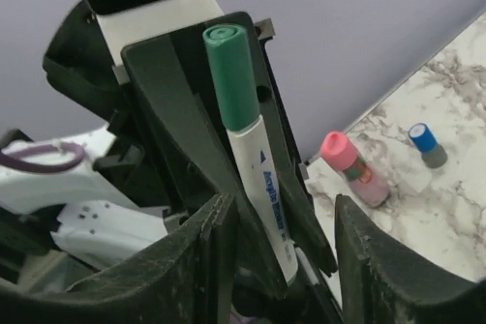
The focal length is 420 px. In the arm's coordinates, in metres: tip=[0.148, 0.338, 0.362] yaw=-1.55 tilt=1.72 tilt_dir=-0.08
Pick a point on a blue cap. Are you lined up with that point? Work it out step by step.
Blue cap: at (422, 137)
Spot straight below the gripper: (285, 204)
Error right in the picture ≈ 0.008 m
Error up in the picture ≈ 0.328 m
Picture right, in the arm's axes = (cos(yaw), sin(yaw)) = (cos(-1.55), sin(-1.55)) = (0.021, -1.000)
Picture up, in the arm's axes = (-sin(yaw), cos(yaw)) = (1.000, 0.021)
Move = error right × picture right + error up × picture up = 0.008 × (0.021, -1.000) + 0.328 × (1.000, 0.021) = (0.328, -0.001) m
Target = tip + move = (0.148, 0.338) + (0.328, -0.001) = (0.476, 0.337) m
Length of the move = √(0.328² + (-0.001)²) = 0.328 m
Lined up (within 0.02 m)? 0.328 ≥ 0.02, so no
